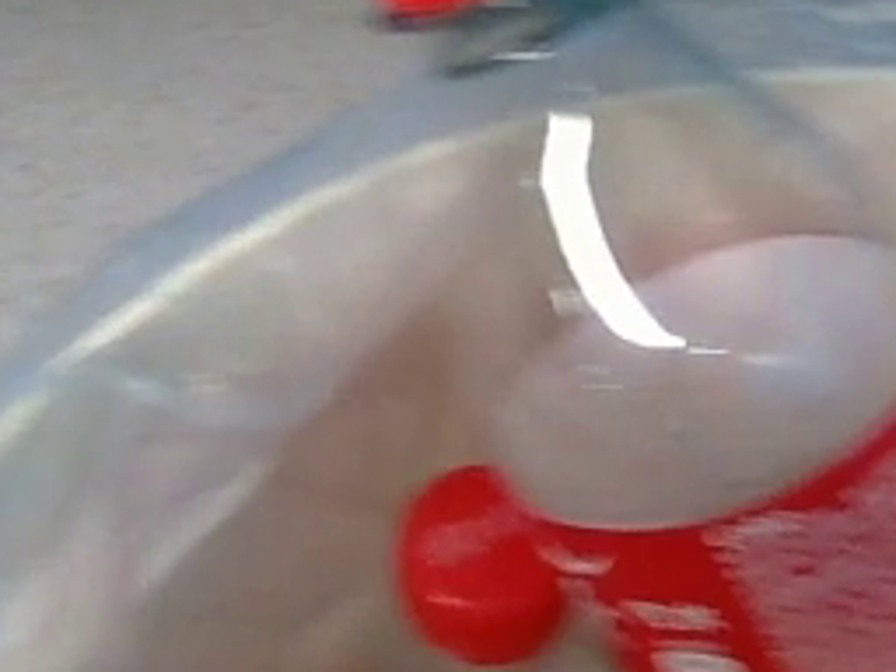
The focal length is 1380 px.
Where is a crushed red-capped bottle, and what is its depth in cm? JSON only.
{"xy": [740, 428], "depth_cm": 16.8}
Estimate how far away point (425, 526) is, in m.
0.220
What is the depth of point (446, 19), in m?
0.161
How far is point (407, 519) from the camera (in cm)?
22.4
